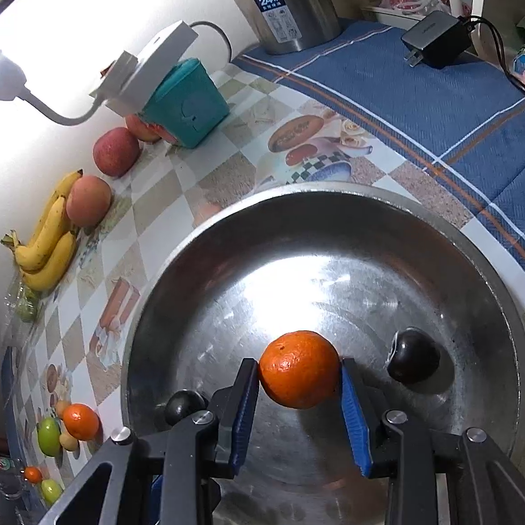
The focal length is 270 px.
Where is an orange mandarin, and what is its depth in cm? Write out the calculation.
Location: (299, 368)
Endpoints: (259, 370), (339, 370)
Size in the image = 339 - 259 = 80 px
Actual size ≈ 3.5 cm
Distance = focal length * actual size / size in the image = 270 * 3.5 / 80 = 11.8 cm
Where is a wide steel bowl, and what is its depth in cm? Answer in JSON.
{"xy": [149, 311], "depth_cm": 16.9}
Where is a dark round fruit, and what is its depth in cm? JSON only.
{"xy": [182, 405], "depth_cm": 15.0}
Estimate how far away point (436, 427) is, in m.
0.12
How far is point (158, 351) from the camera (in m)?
0.17
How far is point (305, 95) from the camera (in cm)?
21.9
